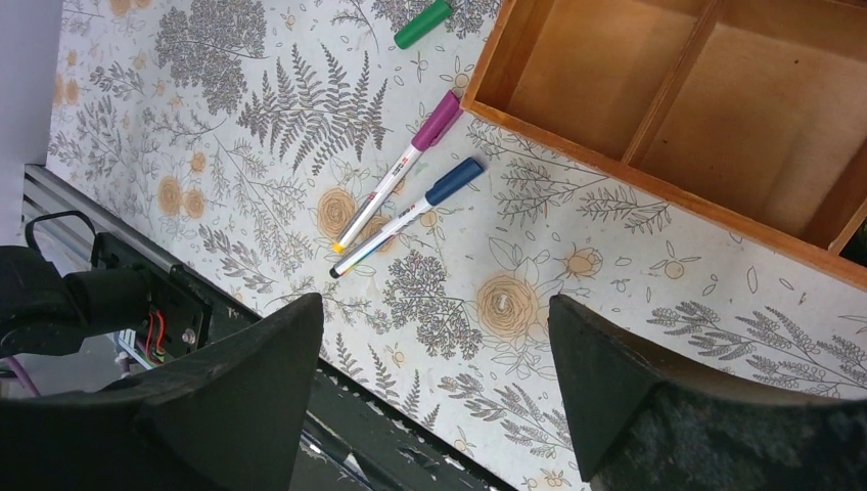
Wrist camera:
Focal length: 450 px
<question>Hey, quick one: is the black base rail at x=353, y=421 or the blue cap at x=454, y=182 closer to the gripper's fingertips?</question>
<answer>blue cap</answer>
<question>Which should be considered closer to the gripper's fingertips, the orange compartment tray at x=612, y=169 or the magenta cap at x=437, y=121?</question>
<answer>orange compartment tray</answer>
